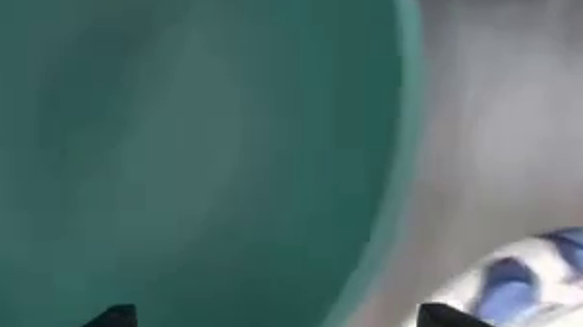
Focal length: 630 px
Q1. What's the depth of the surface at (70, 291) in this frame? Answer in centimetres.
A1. 17.5 centimetres

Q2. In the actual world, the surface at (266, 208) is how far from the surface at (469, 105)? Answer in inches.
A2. 2.4 inches

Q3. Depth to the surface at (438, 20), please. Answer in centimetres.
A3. 17.7 centimetres

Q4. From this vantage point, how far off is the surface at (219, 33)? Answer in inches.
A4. 7.0 inches

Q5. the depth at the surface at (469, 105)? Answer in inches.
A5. 6.9 inches

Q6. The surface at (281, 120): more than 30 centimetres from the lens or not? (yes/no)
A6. no

